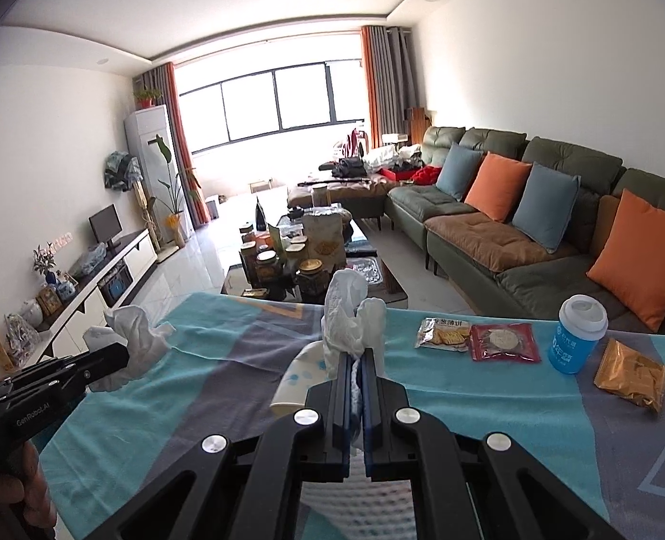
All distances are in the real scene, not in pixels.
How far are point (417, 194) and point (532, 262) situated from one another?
1.110 meters

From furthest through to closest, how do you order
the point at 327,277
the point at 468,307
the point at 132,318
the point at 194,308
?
the point at 468,307, the point at 327,277, the point at 194,308, the point at 132,318

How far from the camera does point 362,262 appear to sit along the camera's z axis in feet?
3.884

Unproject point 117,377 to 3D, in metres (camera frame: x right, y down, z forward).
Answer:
(-0.163, 0.076, 0.166)

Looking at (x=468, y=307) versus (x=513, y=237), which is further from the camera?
(x=468, y=307)

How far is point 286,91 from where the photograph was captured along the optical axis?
432.9cm

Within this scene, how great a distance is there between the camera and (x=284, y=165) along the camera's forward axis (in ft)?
15.794

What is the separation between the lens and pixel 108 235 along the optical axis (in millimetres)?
2190

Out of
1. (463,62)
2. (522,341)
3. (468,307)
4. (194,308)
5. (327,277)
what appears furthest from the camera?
(463,62)

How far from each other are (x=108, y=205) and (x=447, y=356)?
326.0 centimetres

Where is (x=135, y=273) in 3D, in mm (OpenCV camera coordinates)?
(-1794, 2, 2227)

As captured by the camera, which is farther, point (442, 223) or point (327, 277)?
point (442, 223)

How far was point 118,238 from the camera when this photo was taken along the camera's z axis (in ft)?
8.031

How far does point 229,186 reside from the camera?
4.779 m

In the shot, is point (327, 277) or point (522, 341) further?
point (327, 277)

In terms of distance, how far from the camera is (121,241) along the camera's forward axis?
2.345m

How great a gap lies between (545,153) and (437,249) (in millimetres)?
927

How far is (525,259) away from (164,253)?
3.230 meters

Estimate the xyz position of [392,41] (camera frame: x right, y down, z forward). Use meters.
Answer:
(0.698, -2.957, 2.873)

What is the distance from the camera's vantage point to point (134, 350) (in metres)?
0.170

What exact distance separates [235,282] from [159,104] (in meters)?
3.097

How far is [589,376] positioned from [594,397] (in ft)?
0.105

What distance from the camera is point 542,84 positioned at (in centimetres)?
127.4
